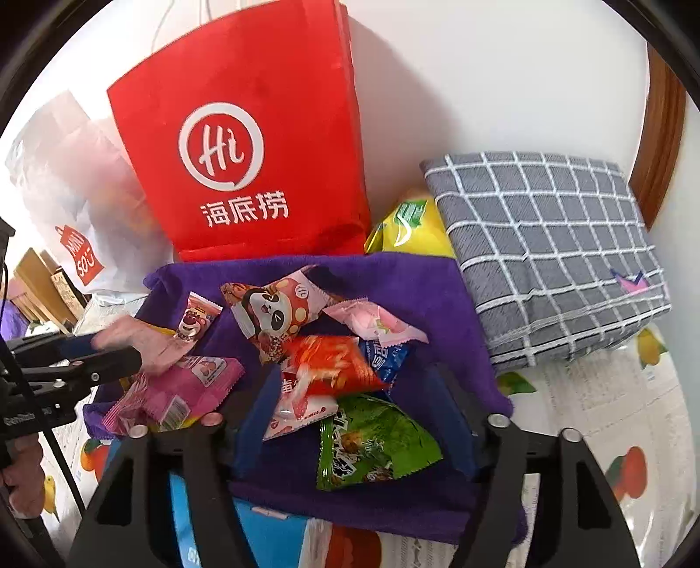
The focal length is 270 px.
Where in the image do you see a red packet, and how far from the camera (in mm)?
(333, 363), 159 mm

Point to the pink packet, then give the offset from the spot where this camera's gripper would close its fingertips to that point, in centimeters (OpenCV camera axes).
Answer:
[145,345], offset (-14.9, -0.2, 1.6)

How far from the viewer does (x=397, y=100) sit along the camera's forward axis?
0.235 meters

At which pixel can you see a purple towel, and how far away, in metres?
[416,284], 0.228 metres

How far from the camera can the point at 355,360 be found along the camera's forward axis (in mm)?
161

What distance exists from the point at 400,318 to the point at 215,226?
0.204 metres

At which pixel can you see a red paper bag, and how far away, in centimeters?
(245, 131), 17.0 centimeters

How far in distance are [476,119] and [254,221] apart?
0.271 m

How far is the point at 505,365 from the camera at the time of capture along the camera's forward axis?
171 mm

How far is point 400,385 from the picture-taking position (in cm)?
18.6

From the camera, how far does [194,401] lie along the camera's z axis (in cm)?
15.3

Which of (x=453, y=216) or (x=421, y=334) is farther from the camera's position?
(x=453, y=216)

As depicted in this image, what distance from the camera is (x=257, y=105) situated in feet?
0.509

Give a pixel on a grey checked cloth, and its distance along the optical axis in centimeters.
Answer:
(547, 245), 21.8 centimeters

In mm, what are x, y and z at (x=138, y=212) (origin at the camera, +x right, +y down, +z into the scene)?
(-265, -103, 238)

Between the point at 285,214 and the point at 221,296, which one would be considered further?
the point at 221,296

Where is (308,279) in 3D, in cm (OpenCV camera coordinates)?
(-3.9, -1.4, 21.8)

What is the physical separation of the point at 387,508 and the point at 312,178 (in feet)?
0.782

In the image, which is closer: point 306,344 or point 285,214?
point 306,344

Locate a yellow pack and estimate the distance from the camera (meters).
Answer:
(416, 227), 0.250 meters

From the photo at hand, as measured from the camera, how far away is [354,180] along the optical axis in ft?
0.695

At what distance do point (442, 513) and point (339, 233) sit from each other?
0.234 metres

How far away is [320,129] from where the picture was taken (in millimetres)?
174
